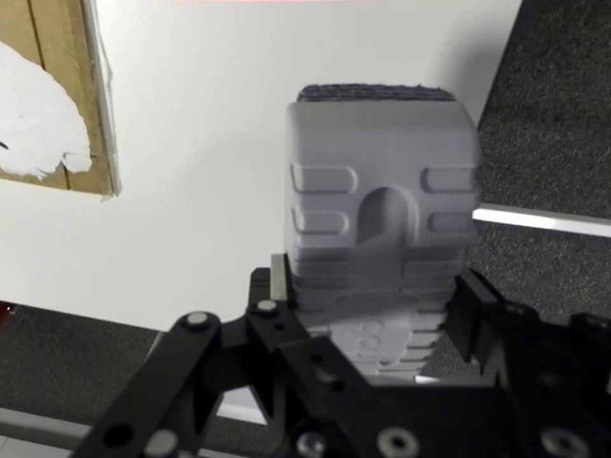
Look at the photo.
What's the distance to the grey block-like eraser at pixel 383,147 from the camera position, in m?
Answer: Roughly 0.126 meters.
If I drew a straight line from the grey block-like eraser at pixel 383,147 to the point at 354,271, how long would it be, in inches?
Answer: Roughly 1.6 inches in a straight line.
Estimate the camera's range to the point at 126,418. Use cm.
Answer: About 8.3 centimeters from the camera.
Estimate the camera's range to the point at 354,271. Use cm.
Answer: 14.3 centimeters.
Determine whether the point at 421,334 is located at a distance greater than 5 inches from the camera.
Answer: yes
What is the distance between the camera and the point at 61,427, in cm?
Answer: Around 189.1 centimeters.
